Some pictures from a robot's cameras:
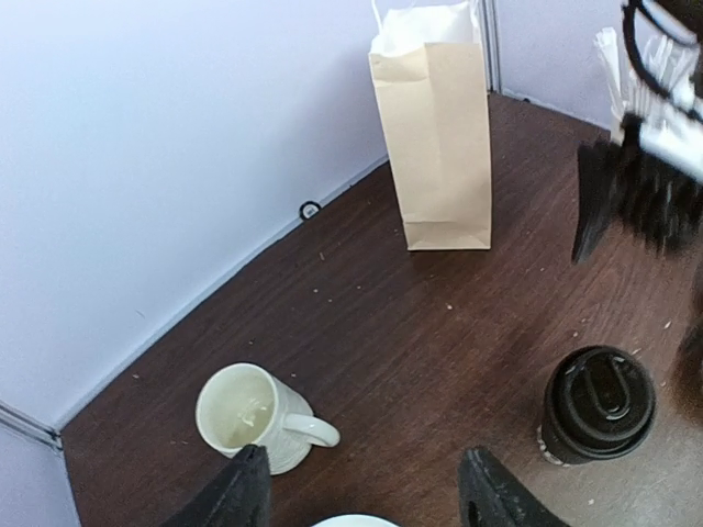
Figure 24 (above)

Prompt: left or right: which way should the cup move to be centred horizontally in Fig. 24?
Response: right

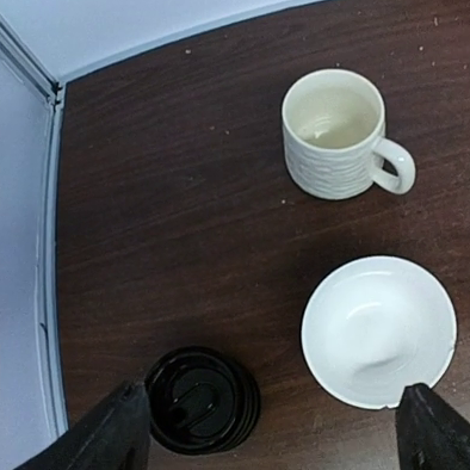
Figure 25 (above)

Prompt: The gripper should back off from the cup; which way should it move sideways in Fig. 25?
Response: left

